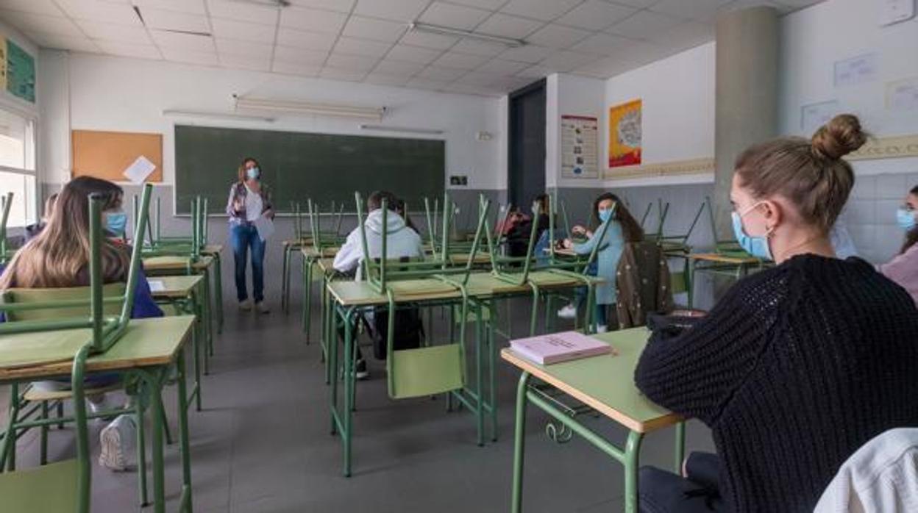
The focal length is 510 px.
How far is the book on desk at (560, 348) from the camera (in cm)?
126.4
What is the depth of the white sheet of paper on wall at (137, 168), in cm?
536.3
